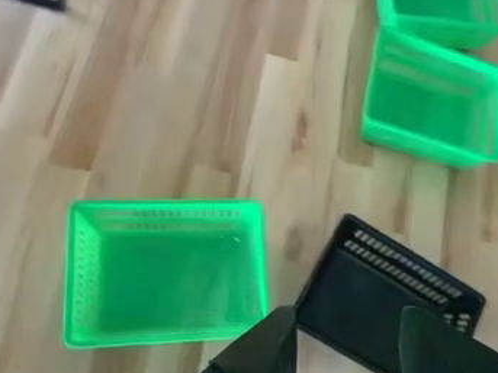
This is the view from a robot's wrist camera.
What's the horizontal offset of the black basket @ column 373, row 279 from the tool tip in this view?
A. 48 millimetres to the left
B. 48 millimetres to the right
B. 48 millimetres to the right
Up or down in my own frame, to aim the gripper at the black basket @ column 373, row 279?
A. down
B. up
A. down
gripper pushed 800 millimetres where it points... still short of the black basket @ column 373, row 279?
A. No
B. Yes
A. No
